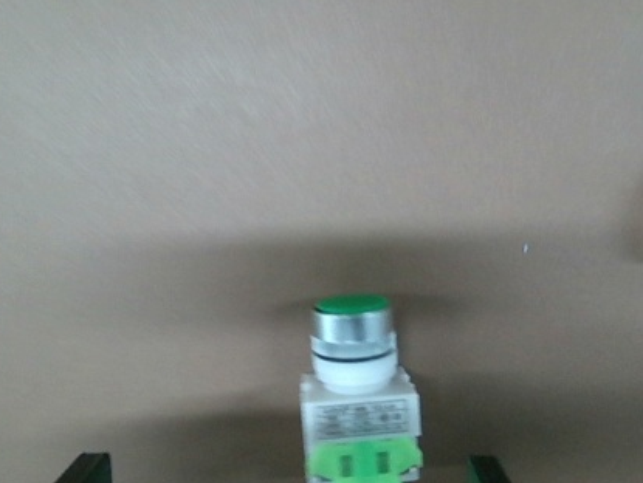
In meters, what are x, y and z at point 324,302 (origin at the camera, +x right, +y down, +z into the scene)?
(0.001, 0.021, 0.208)

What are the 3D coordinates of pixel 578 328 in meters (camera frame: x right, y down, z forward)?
(0.095, 0.032, 0.219)

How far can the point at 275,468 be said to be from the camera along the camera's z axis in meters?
0.219

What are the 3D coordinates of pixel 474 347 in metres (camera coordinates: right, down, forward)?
(0.056, 0.039, 0.218)

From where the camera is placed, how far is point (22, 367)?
211mm

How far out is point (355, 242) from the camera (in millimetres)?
212

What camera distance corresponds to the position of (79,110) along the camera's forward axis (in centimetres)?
20.3

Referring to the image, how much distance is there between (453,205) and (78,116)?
0.435 feet

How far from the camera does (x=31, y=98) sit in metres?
0.202

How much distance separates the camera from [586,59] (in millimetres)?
209

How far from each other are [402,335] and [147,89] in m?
0.123

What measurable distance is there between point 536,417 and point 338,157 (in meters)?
0.121

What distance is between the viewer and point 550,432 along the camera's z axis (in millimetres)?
223

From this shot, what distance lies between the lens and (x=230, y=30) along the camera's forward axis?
0.665 ft

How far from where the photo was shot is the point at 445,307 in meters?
0.216

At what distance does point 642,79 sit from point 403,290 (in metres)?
0.113

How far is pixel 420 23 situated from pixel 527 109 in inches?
1.88

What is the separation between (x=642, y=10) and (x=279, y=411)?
192mm
